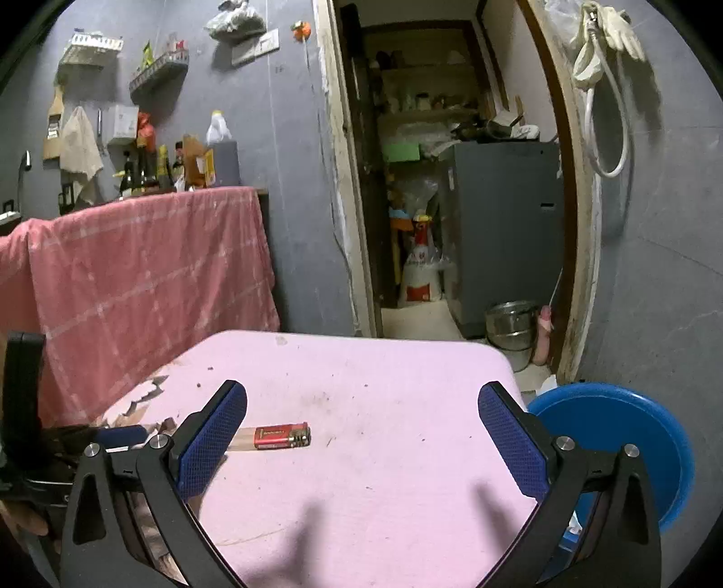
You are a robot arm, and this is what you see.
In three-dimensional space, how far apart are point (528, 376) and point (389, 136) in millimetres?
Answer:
Around 1685 mm.
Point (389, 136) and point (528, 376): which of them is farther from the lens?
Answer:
I think point (389, 136).
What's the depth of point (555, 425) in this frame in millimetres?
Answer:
Point (555, 425) sits about 292 mm away.
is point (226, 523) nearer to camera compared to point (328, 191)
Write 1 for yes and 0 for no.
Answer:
1
